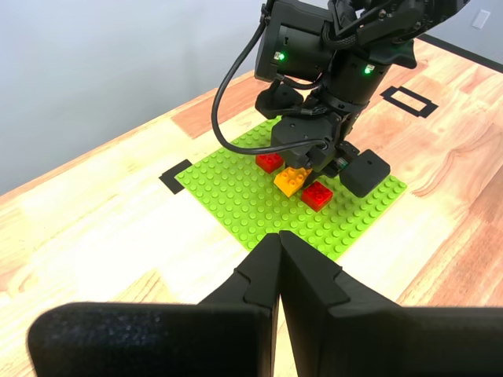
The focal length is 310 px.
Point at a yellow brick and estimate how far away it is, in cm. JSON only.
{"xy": [291, 180], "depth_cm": 44.4}
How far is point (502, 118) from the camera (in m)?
0.585
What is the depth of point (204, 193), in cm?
46.0
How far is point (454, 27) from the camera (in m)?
2.248
